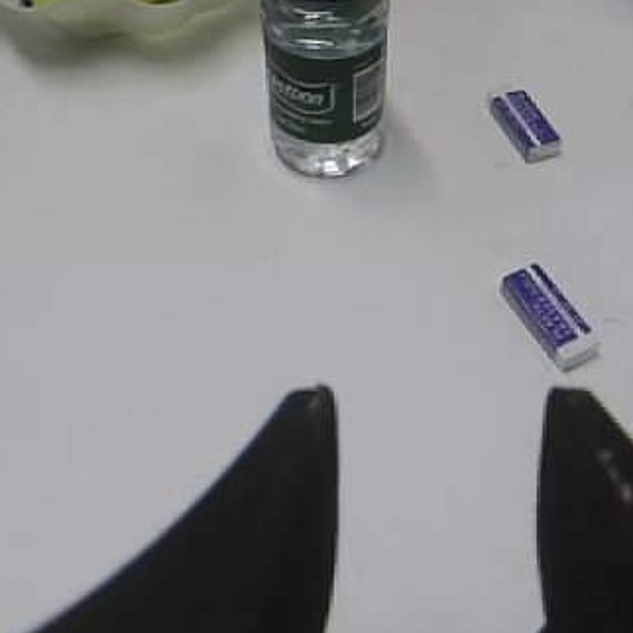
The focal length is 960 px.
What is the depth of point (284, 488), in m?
0.091
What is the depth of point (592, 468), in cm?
9.6
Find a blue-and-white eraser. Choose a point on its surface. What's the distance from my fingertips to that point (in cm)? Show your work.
Where the fingertips would meet: pixel (432, 452), depth ≈ 12.0 cm
Blue-and-white eraser: pixel (561, 331), depth ≈ 41.9 cm
Ahead = object depth - fingertip depth = 41.9 - 12.0 = 29.9 cm
Right of the fingertips ≈ 6.1 cm
Down from the fingertips ≈ 2.6 cm
Distance = √(ahead² + right² + down²) = √(29.9² + 6.1² + 2.6²) = 30.6 cm
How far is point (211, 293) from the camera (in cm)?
43.4
